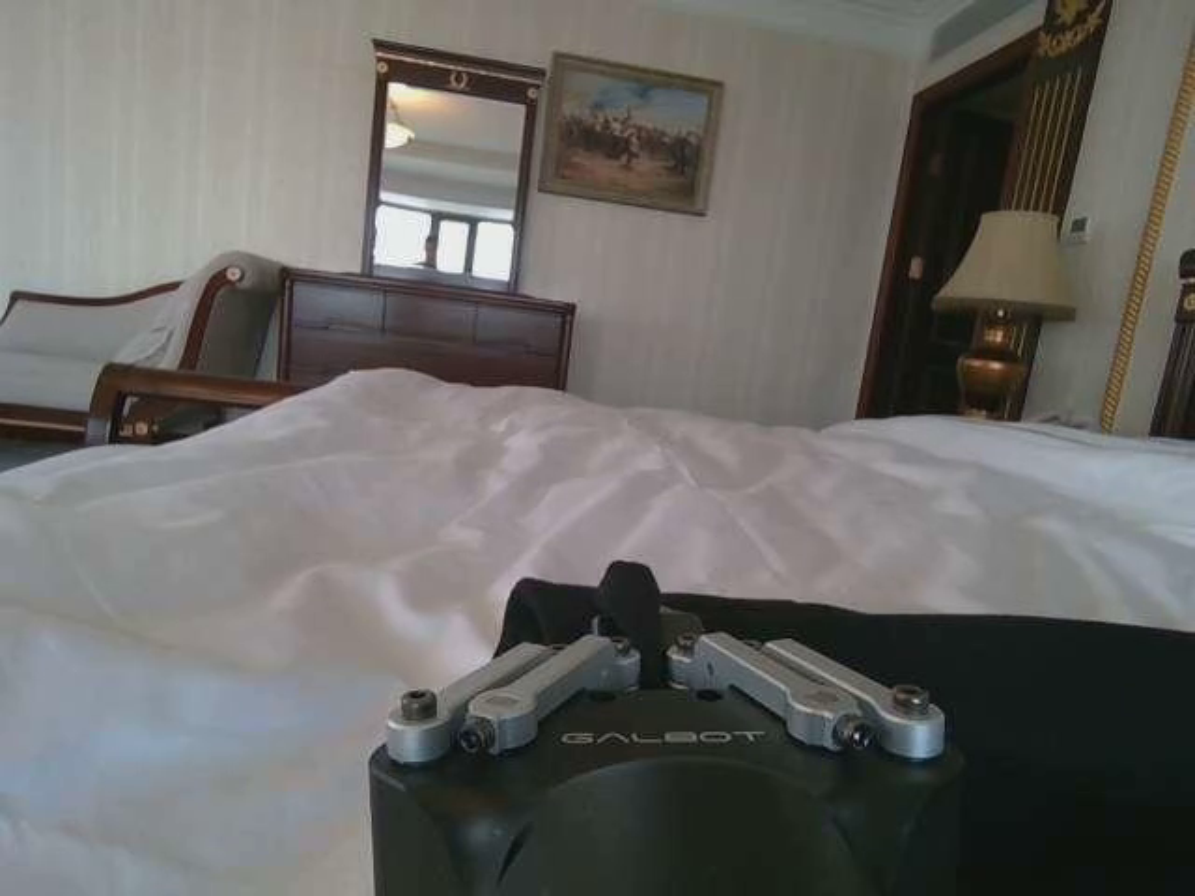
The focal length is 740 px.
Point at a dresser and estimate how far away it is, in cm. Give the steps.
Position in the image: (346, 322)
Edge pixels: (283, 325), (567, 353)
Span in the image = √((567 − 283)² + (353 − 325)²) = 285 px
True span ≈ 113.2 cm
Distance = focal length × true span / span in the image = 740 × 113.2 / 285 = 293.9 cm
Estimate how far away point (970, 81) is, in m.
3.136
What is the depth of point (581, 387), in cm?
360.9
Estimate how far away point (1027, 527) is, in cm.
76.5
